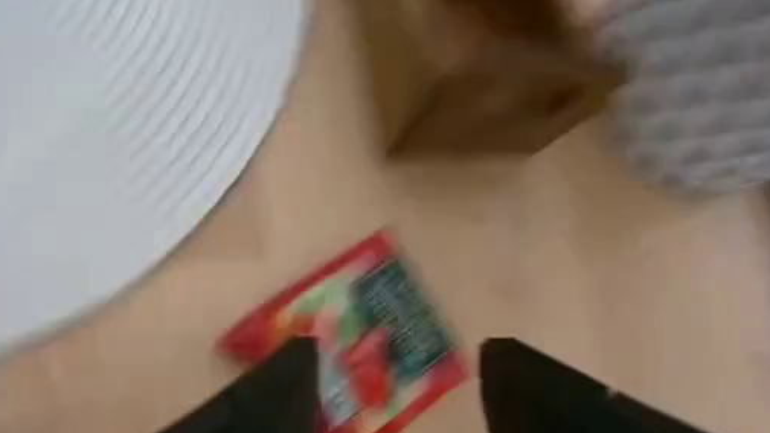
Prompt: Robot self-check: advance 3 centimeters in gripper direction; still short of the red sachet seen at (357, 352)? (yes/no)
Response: Yes.

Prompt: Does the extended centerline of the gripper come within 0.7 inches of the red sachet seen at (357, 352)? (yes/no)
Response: No.

